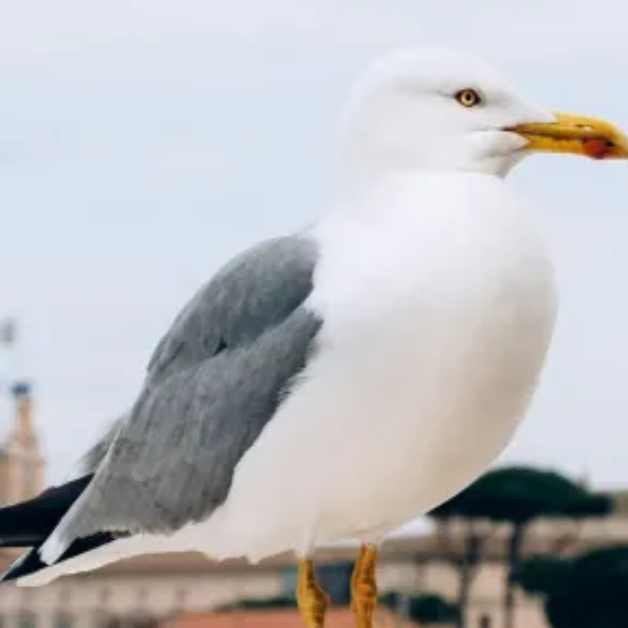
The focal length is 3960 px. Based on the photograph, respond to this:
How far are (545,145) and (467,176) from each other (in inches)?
6.2

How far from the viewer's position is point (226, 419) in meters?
6.46

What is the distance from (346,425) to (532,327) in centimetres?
34

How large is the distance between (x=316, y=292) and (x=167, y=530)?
1.73 ft

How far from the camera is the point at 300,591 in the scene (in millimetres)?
6465

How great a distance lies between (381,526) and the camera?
6451 millimetres

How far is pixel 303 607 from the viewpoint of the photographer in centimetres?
643

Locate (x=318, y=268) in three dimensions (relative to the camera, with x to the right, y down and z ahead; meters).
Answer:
(0.01, -0.07, 6.35)

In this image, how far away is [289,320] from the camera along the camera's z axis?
6325 mm

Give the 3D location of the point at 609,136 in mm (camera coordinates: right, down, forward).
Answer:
(479, -287, 6420)

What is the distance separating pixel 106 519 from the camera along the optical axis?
6671mm

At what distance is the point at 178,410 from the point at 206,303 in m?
0.19

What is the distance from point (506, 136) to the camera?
641 centimetres

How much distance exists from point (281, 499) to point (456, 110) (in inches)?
27.2

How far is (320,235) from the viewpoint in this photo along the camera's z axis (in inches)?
253

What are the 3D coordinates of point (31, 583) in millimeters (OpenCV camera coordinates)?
(-483, 461, 6767)

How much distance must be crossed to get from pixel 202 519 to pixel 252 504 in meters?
0.13

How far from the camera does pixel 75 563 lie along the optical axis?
673cm
